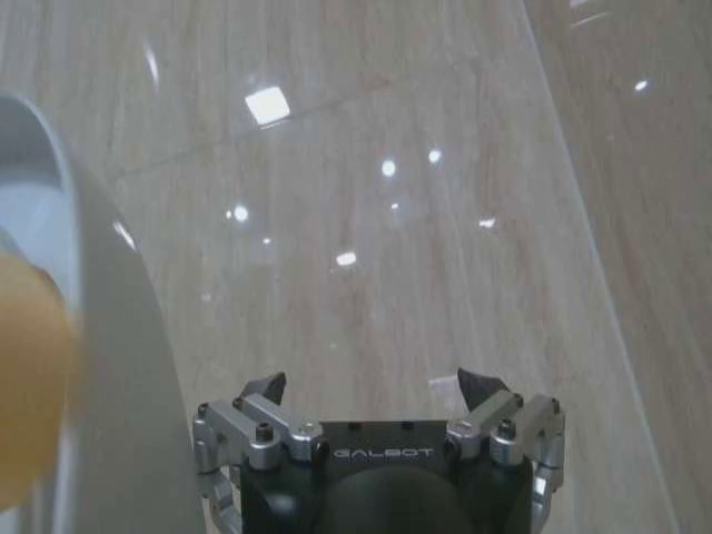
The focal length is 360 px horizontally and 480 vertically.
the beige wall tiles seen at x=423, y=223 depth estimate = 0.542 m.
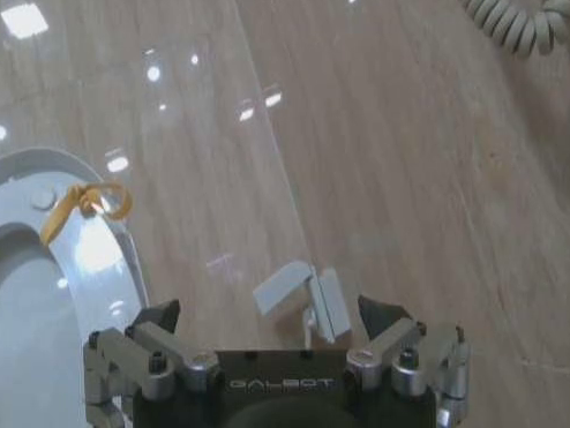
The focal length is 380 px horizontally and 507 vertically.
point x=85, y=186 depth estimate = 0.514 m.
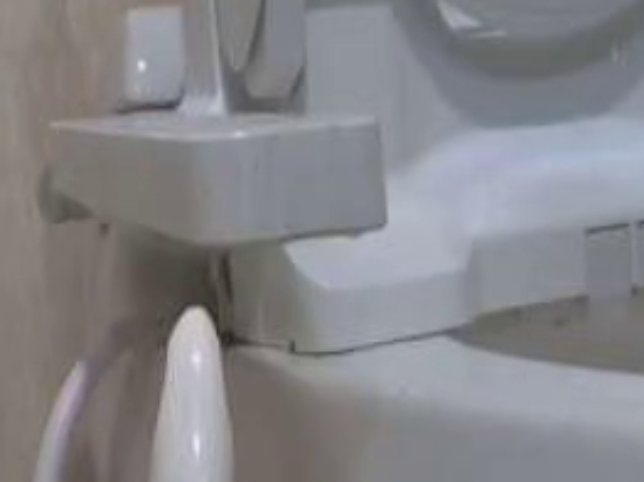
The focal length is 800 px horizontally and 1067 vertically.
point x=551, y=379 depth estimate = 0.280 m.
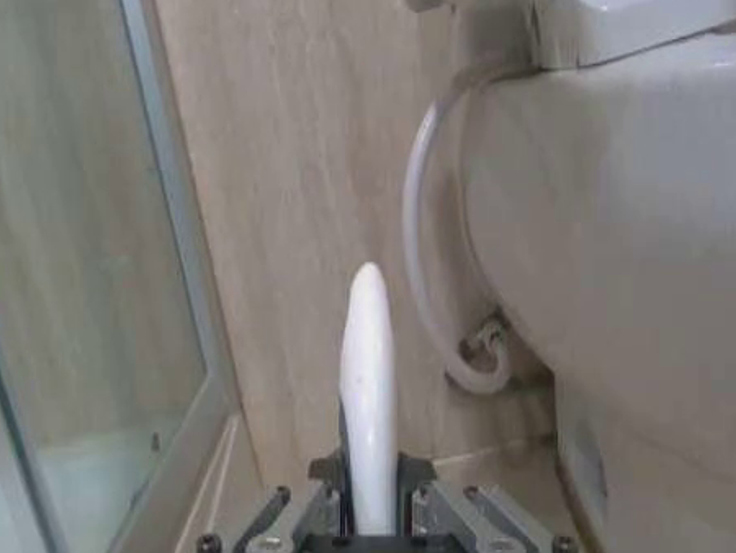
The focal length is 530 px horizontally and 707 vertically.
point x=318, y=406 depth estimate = 0.720 m.
